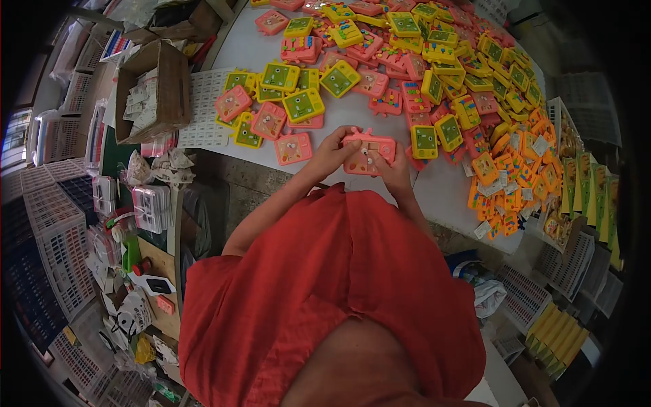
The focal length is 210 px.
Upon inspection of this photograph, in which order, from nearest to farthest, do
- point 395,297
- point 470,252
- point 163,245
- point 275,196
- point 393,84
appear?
1. point 395,297
2. point 275,196
3. point 393,84
4. point 163,245
5. point 470,252

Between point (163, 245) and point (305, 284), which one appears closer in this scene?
point (305, 284)

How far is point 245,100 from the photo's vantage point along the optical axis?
0.522 m

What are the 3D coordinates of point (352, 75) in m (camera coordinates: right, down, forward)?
(0.101, -0.384, 0.492)

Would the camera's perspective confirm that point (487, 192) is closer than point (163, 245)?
Yes

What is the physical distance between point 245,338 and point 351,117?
61.0 centimetres

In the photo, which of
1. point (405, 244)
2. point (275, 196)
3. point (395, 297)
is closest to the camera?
point (395, 297)

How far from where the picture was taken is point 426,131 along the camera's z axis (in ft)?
1.749

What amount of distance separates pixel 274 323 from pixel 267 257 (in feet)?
0.274

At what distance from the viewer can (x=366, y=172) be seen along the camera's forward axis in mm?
422

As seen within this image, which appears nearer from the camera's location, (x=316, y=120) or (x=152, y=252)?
(x=316, y=120)

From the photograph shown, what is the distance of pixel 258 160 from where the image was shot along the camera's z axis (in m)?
0.628

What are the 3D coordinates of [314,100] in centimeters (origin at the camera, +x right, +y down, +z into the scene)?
(-0.7, -30.8, 52.1)

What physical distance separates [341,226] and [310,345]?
15.5cm

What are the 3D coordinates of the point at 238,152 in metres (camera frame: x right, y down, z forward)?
(-0.249, -0.188, 0.615)

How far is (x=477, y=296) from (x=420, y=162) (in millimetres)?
1083

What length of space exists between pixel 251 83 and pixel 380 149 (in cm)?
45.6

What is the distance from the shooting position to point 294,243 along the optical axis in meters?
0.243

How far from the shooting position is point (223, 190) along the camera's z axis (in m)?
1.370

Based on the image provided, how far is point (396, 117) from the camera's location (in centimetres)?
56.8

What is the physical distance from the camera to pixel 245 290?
20.4 centimetres

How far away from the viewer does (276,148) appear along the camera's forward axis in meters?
0.592

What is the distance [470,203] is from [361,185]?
406mm
